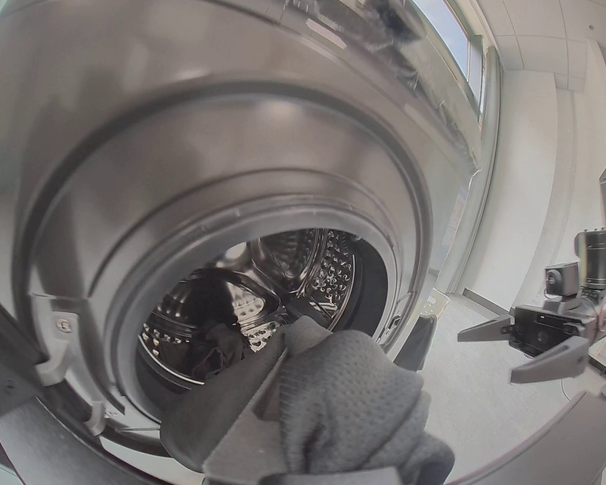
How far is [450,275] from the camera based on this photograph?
1699mm

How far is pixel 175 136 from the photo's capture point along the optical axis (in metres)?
0.079

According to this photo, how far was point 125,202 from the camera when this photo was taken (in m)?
0.078

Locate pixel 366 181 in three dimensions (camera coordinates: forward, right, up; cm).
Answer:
(15.4, 5.2, 5.0)

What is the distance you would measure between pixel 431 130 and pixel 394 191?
7.7cm

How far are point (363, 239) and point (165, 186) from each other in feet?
0.503

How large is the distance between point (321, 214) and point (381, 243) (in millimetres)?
83

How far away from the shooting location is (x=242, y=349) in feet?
1.102

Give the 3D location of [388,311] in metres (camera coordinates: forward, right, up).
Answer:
(0.253, 0.117, -0.095)

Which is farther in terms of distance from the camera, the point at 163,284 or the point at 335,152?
the point at 335,152

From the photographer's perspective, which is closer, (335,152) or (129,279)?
(129,279)

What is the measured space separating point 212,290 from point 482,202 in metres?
2.330

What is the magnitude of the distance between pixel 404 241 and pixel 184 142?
229 mm

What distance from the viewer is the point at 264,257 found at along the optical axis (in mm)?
464

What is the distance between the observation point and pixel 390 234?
0.640 ft

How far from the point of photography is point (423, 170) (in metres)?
0.177

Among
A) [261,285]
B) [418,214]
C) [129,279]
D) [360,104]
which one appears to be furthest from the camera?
[261,285]

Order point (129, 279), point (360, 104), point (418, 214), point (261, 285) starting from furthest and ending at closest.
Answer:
point (261, 285)
point (418, 214)
point (360, 104)
point (129, 279)

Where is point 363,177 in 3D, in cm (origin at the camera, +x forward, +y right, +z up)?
(15.1, 4.9, 5.2)

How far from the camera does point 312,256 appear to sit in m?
0.558

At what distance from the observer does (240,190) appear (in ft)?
0.357

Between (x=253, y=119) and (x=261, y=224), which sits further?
(x=261, y=224)

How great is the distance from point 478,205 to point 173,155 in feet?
7.550
